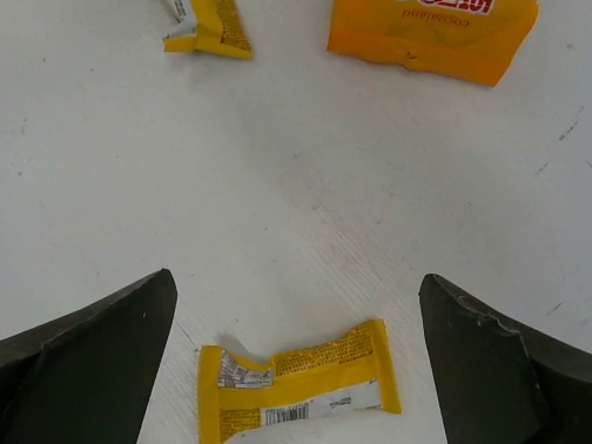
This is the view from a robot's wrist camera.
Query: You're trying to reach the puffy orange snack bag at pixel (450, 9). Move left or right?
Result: Right.
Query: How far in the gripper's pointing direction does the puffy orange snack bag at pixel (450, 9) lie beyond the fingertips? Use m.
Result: 0.209 m.
